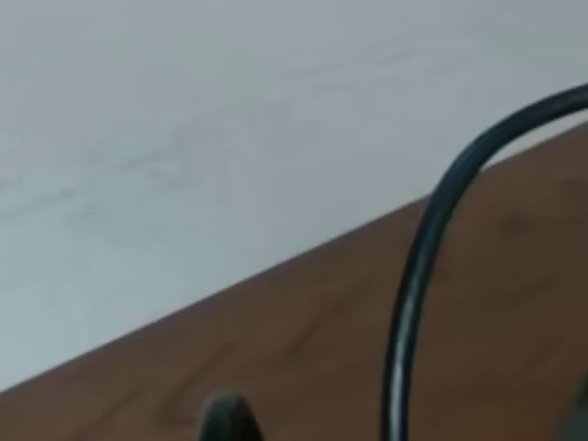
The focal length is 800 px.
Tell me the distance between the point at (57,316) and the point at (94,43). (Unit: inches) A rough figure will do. around 8 inches
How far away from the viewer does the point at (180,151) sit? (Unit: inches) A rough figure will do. around 24 inches
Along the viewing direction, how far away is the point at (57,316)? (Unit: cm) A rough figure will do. around 60 centimetres
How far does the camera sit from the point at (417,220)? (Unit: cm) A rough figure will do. around 72 centimetres
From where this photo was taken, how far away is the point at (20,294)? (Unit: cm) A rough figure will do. around 58 centimetres
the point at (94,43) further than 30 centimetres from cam yes
